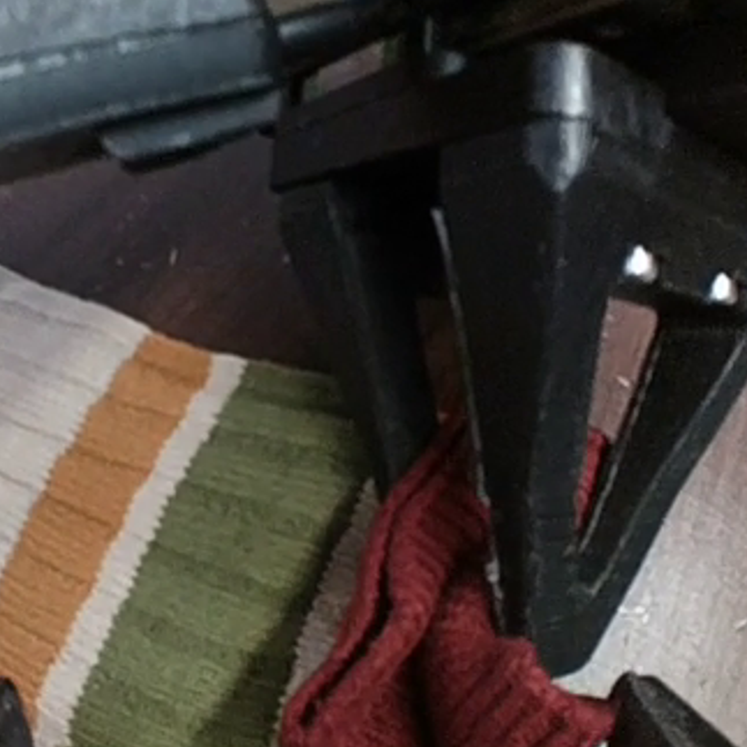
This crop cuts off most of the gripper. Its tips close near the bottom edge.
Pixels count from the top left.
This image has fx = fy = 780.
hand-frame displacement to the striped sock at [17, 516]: left by 5.4 cm, then up by 0.2 cm, then forward by 3.9 cm
